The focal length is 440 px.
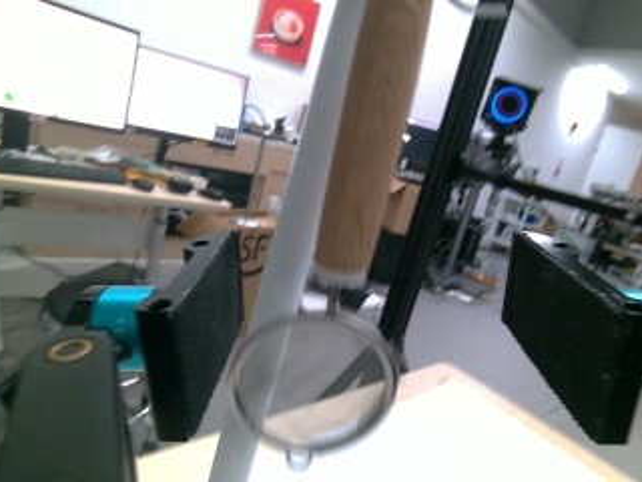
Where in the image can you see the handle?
[374, 129]

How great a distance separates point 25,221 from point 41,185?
470 millimetres

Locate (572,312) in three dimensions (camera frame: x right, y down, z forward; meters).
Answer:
(0.047, 0.013, 0.079)

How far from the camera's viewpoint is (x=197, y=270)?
3.35 inches

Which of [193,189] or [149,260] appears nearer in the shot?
[193,189]

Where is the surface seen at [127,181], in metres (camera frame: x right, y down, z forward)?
(-0.637, -0.195, 1.450)

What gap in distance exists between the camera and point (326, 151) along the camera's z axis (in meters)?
0.17

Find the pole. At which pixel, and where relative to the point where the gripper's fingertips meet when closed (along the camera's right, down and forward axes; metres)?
(295,250), offset (-0.023, -0.004, 0.064)

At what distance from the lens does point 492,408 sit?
68.6 cm

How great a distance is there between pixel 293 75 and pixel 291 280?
319.5 cm

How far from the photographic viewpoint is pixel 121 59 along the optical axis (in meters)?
1.46

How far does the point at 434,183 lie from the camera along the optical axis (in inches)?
54.58

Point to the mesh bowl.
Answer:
(313, 382)

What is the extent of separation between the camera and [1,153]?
1.34 m

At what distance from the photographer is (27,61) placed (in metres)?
1.32

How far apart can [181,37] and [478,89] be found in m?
1.96

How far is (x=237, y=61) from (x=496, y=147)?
2.10 m

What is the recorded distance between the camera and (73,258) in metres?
2.22

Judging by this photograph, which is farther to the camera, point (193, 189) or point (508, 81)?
point (193, 189)

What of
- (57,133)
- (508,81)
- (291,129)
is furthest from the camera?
(291,129)
